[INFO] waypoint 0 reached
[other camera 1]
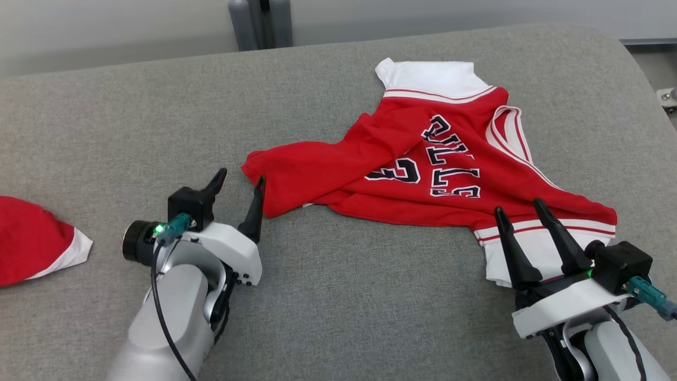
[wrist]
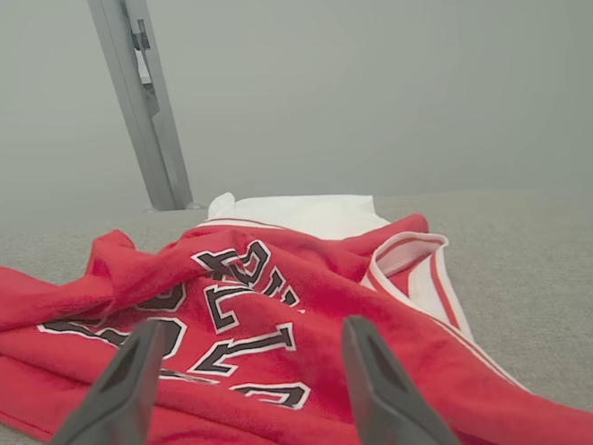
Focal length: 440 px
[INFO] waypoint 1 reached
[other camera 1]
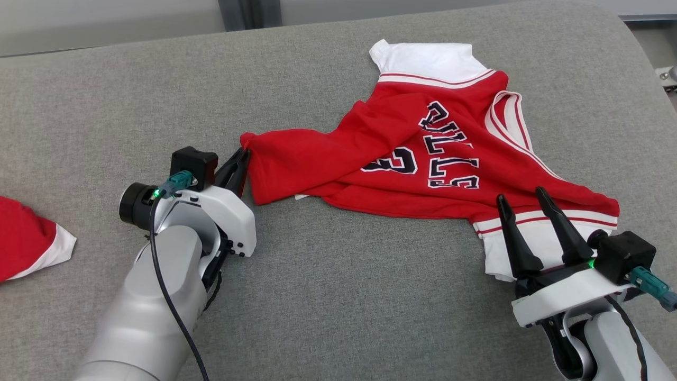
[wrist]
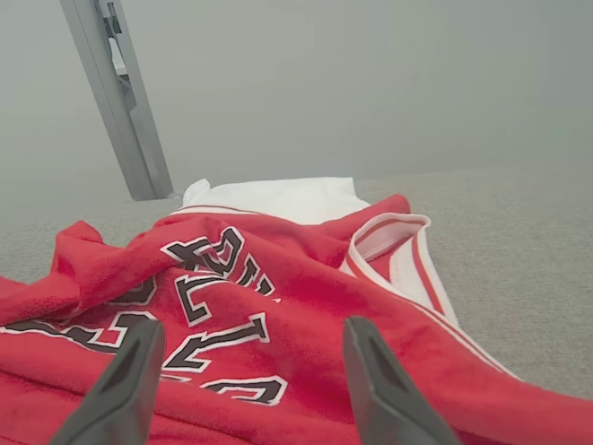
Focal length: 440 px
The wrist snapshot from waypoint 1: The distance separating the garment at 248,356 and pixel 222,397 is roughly 1.2 in.
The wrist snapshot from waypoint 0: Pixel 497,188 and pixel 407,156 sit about 5.1 in from each other.
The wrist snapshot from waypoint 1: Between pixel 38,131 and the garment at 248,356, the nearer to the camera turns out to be the garment at 248,356.
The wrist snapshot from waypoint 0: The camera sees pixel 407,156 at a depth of 25.3 in.
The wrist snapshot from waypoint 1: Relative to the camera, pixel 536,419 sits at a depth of 4.7 in.
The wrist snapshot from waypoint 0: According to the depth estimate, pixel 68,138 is 25.9 in from the camera.
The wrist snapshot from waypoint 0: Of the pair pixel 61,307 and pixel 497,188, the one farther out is pixel 497,188.
